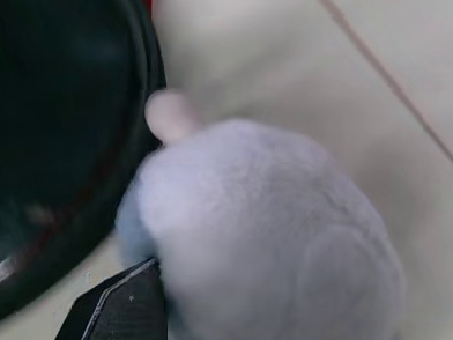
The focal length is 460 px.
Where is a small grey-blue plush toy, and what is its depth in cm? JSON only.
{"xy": [283, 282], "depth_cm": 9.4}
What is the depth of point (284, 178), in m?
0.104
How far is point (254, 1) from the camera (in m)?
0.183
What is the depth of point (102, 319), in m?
0.075
